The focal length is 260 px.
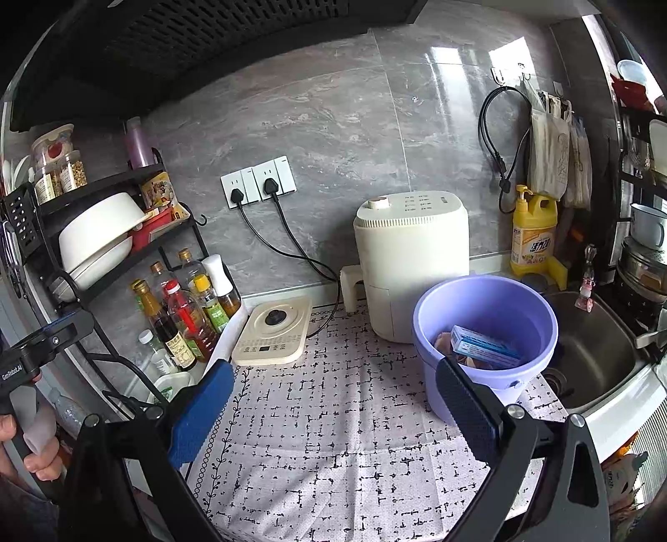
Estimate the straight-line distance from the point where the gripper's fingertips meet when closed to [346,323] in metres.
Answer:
0.470

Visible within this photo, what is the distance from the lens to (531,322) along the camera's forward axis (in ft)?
0.924

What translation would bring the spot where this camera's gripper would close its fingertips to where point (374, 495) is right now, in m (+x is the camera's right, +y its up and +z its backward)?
(0.054, -0.243, -0.123)

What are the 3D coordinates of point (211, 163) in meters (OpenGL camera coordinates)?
(-0.300, 0.301, -0.527)

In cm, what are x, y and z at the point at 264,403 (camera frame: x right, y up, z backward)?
(-13.1, -22.2, -43.5)

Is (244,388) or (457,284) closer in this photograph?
(457,284)

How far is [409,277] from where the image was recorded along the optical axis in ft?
1.323

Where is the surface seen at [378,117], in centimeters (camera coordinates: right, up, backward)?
(9.7, 36.8, -46.8)

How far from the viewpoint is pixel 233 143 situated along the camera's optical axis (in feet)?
1.654

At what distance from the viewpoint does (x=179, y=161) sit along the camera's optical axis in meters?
0.520

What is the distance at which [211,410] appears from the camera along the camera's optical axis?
0.285 ft

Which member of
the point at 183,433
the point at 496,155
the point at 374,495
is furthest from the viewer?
the point at 496,155

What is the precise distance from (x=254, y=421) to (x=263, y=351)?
0.162m

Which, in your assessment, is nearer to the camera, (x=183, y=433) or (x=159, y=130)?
(x=183, y=433)

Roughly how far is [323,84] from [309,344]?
1.918 feet

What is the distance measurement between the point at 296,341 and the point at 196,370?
0.925 feet

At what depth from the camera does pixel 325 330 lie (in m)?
0.589

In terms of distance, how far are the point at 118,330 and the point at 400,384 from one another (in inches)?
25.43

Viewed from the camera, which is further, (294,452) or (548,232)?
(548,232)

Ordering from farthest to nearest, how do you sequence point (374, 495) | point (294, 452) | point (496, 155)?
point (496, 155) → point (294, 452) → point (374, 495)

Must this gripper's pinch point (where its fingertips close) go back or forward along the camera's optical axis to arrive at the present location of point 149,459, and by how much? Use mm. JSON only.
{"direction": "back", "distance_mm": 85}

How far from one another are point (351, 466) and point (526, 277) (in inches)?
23.70

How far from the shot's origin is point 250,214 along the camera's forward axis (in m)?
0.596

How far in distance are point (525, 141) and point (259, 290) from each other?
0.842 m

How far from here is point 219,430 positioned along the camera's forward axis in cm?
38.9

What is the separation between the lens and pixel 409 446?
0.306m

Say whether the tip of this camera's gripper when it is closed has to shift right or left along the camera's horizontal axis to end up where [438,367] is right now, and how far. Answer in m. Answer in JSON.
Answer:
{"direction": "right", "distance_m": 0.047}
